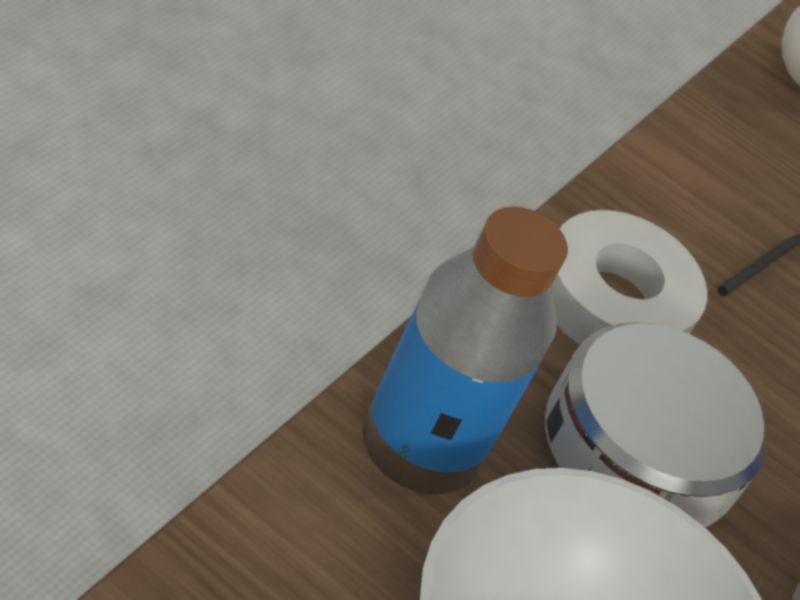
Comparing pixel (x=314, y=91) with pixel (x=567, y=443), the nearer to the camera is pixel (x=567, y=443).
Looking through the camera, the bottle at (x=467, y=354) is about 0.58 m away.
The camera depth at pixel (x=566, y=280) is 0.71 m.
Comparing the can at (x=659, y=417) and pixel (x=397, y=311), the more distant object is pixel (x=397, y=311).
From the lens, pixel (x=273, y=346) is about 1.78 m away.
From pixel (x=365, y=275) to the bottle at (x=467, y=354) it is 1.32 m.
